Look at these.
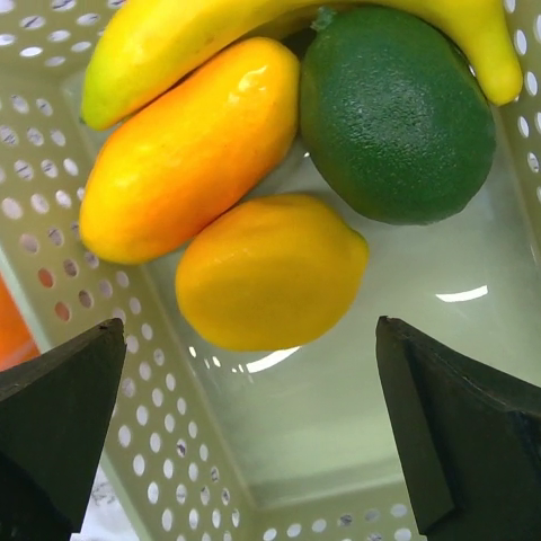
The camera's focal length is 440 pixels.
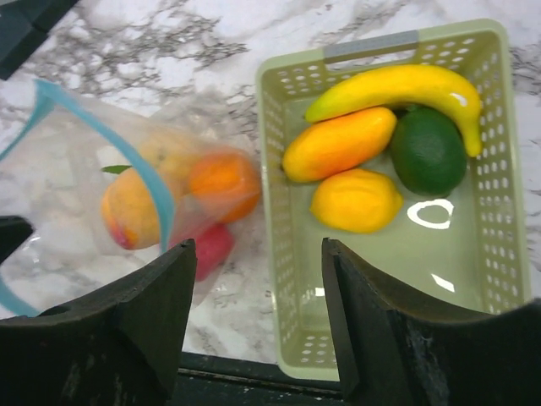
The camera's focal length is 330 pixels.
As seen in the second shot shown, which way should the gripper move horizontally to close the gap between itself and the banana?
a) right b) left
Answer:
a)
